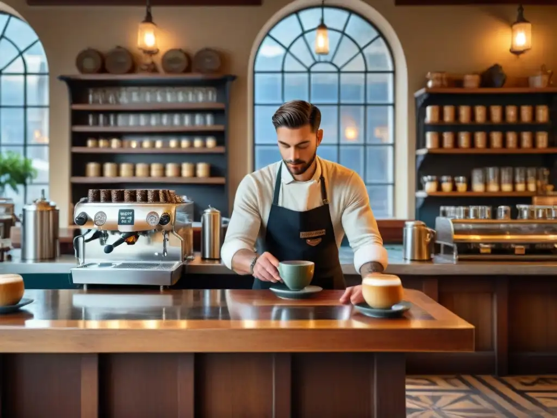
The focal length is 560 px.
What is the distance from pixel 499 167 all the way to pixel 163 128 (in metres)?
3.16

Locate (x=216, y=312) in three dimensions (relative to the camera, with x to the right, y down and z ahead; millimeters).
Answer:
(-184, 308, 1656)

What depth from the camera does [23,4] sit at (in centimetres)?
550

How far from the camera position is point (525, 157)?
5500 mm

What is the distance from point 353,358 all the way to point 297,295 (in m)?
0.30

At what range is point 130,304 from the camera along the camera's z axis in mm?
1815

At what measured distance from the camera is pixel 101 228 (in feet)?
8.26

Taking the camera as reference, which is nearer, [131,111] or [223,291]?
[223,291]

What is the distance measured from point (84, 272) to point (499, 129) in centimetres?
444

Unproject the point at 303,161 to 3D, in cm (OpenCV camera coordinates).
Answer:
(10, -19, 221)

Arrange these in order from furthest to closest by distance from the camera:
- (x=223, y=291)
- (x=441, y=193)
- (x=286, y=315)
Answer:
1. (x=441, y=193)
2. (x=223, y=291)
3. (x=286, y=315)

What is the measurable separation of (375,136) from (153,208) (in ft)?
12.4

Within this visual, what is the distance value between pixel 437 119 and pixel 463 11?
124cm

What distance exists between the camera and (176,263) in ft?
8.52

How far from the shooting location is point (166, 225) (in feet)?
8.31

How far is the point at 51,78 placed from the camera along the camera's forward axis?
18.1ft

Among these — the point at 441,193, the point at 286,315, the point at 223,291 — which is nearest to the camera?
the point at 286,315

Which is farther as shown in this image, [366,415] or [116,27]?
[116,27]

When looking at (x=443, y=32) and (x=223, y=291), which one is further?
(x=443, y=32)

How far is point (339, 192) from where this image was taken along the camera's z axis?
242 cm

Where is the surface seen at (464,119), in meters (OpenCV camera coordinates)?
(1.72, -0.83, 5.16)

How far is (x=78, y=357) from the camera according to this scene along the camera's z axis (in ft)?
5.34

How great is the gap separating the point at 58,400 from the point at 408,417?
185 centimetres
